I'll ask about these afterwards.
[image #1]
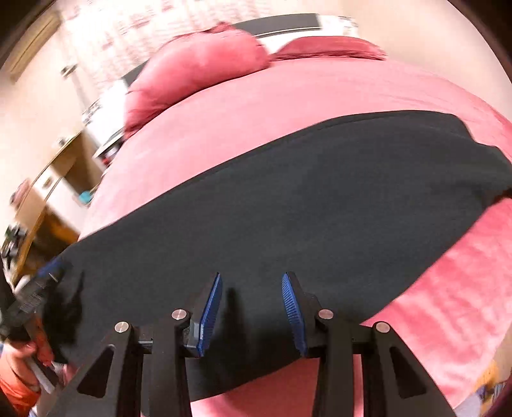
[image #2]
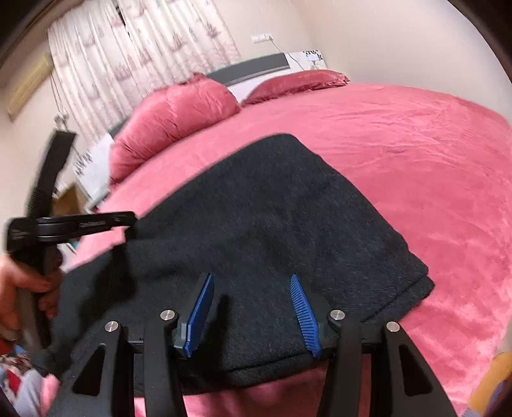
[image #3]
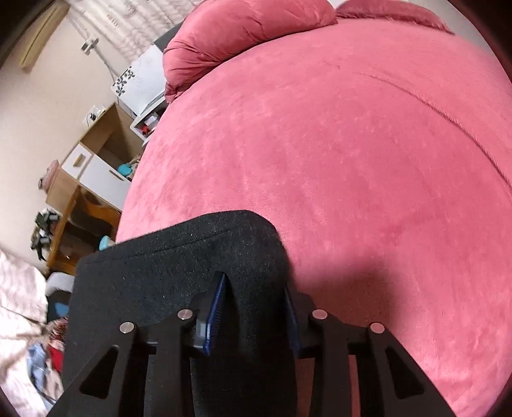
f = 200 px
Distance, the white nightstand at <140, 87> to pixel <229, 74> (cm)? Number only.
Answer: 136.8
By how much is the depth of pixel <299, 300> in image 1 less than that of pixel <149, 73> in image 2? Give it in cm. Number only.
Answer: 120.0
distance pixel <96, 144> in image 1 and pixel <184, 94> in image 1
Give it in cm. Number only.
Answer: 140.3
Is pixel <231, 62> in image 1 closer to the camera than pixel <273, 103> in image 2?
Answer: Yes.
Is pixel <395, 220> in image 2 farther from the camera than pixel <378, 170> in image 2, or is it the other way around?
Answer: pixel <378, 170> in image 2
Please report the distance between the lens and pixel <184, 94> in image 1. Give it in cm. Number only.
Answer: 80.8
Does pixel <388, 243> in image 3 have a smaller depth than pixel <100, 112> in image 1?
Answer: Yes.
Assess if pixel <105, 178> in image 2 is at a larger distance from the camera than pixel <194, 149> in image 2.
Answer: Yes.
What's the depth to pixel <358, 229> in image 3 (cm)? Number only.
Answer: 12.3
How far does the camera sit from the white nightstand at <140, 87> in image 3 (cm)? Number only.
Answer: 123.0
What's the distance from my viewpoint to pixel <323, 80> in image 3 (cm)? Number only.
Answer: 24.3
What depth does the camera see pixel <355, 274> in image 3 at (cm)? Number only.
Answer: 11.0
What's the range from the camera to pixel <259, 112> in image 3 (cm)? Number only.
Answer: 26.5
